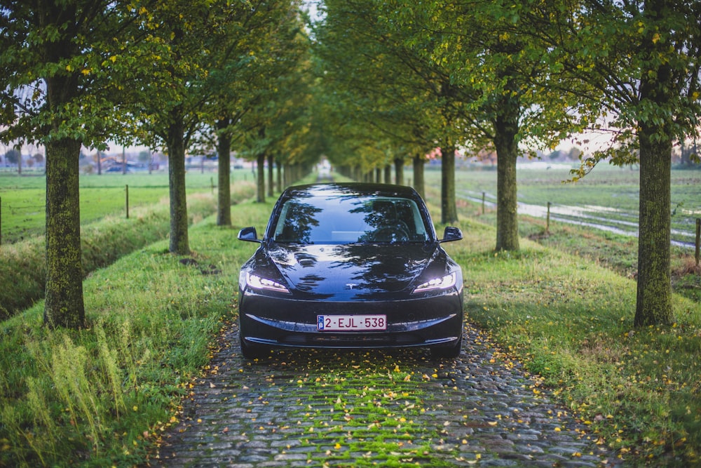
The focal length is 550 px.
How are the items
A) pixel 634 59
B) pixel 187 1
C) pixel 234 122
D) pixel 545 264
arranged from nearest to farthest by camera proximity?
pixel 634 59, pixel 187 1, pixel 545 264, pixel 234 122

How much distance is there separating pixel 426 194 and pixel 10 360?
47597 millimetres

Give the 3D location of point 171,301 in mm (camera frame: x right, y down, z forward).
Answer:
(-2657, 998, 8141)

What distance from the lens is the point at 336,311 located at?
5117mm

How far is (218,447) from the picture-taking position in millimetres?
3859

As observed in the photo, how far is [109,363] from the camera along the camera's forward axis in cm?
463

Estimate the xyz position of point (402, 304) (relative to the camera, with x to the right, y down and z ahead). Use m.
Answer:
(0.49, 0.67, 5.18)

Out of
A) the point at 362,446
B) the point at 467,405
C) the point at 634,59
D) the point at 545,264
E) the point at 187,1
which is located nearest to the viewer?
the point at 362,446

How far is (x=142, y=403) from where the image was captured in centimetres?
443

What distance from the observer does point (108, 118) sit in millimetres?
6477

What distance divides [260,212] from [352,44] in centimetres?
1146

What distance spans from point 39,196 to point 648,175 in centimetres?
1204

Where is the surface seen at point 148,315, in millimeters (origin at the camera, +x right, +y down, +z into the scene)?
(-2657, 1072, 7234)

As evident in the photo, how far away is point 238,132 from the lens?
1928cm

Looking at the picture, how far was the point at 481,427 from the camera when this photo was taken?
165 inches

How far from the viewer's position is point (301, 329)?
514cm

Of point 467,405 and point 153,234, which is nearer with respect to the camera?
point 467,405

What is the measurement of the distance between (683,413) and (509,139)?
31.2 ft

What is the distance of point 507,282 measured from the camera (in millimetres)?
9875

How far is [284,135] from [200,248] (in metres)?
16.9

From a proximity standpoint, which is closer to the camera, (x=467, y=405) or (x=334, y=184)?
(x=467, y=405)

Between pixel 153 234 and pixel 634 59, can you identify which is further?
pixel 153 234

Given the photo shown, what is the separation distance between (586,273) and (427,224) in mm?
5169
